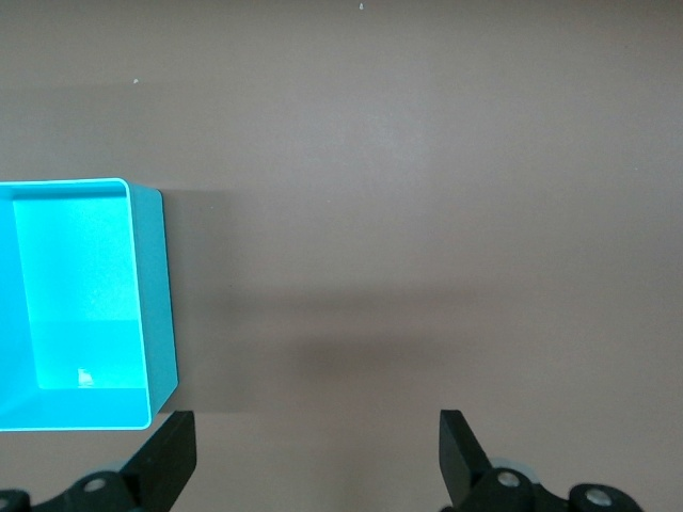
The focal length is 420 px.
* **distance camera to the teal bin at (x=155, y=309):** 55 cm
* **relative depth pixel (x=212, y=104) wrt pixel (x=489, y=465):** 45 cm
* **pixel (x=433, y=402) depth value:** 62 cm
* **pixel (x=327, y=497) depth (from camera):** 65 cm
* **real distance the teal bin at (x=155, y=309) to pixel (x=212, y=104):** 29 cm
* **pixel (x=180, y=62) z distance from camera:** 56 cm
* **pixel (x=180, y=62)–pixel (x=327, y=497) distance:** 68 cm
